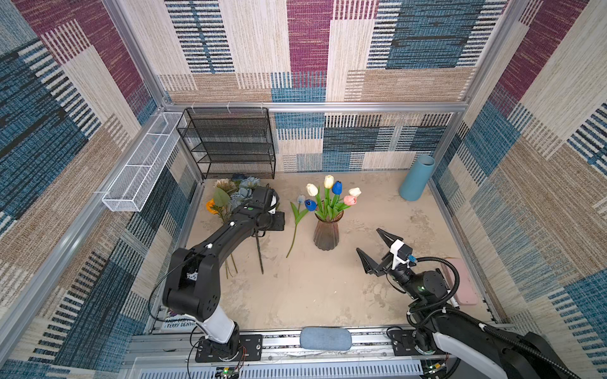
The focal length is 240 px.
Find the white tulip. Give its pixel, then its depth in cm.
(355, 191), 83.9 cm
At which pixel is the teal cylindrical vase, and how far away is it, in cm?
(415, 184), 106.7 cm
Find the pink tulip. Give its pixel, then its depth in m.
(348, 200), 0.742 m
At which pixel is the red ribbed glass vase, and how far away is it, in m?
(326, 237), 0.926 m
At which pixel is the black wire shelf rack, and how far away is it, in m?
(221, 141), 1.120 m
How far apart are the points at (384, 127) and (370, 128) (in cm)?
6.5
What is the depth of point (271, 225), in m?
0.804
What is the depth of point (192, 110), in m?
0.940
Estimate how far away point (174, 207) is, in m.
1.032
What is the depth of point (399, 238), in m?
0.715
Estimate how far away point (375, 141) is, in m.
1.157
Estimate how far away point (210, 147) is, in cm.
112.7
